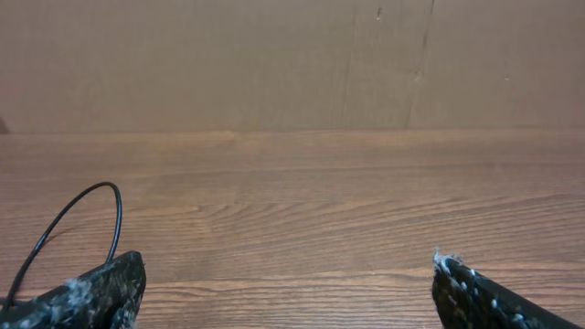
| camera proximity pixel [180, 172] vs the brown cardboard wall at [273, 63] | pixel [180, 172] |
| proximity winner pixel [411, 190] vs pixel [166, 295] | pixel [166, 295] |
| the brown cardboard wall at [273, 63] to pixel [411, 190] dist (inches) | 13 |
